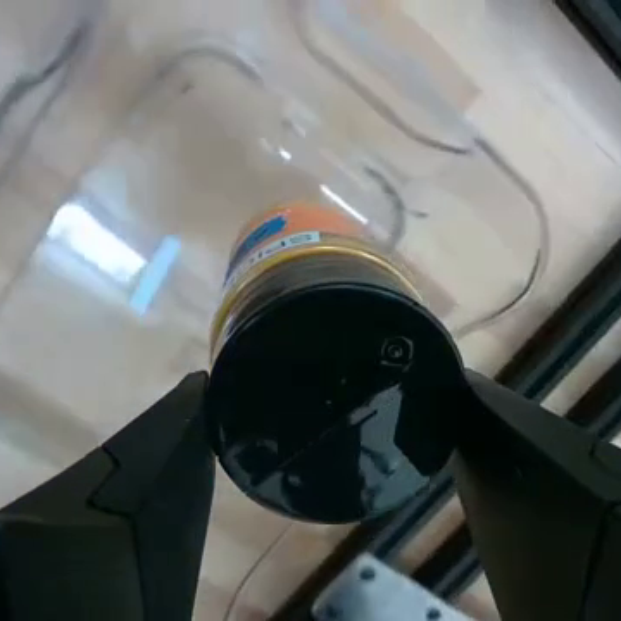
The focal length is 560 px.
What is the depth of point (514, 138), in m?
0.287
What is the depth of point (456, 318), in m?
0.310
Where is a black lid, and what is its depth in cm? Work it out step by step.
Location: (338, 370)
Endpoints: (310, 520), (356, 283)
Size in the image = sqrt((356 - 310)^2 + (520 - 283)^2) = 241 px
Physical size ≈ 4.4 cm
Distance = focal length * physical size / size in the image = 560 * 4.4 / 241 = 10.2 cm
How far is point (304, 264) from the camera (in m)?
0.106
